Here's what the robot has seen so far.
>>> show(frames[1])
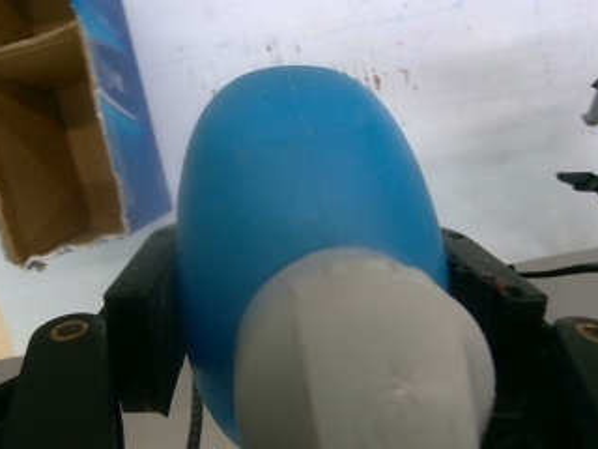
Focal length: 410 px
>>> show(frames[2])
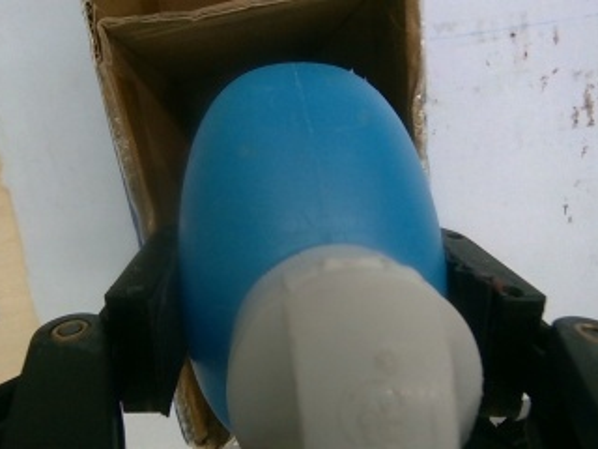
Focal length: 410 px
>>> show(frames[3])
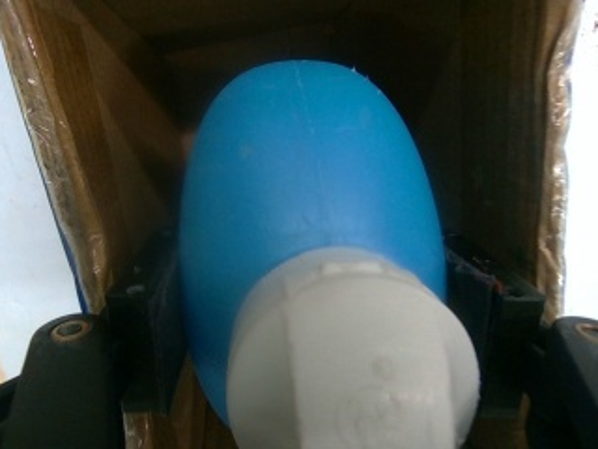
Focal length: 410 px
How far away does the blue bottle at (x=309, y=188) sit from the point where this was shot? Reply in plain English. 7.6 cm.
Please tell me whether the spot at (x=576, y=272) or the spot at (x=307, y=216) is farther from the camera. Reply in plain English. The spot at (x=576, y=272) is farther.
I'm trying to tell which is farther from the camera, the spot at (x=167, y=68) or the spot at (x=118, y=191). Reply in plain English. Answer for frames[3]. The spot at (x=167, y=68) is deeper.
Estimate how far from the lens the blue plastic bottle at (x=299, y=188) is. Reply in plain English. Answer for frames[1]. About 7.6 cm from the camera.
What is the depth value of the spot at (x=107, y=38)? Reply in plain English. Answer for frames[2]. The depth is 11.5 cm.
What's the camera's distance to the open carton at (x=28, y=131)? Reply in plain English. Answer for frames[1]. Approximately 34.8 cm.
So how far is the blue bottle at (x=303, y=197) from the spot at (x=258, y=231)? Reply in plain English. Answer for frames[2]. The distance is about 1.0 cm.
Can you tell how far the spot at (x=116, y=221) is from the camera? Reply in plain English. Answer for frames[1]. Roughly 44.2 cm.
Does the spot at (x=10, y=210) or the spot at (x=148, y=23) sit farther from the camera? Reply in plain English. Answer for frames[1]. The spot at (x=148, y=23) is the more distant one.
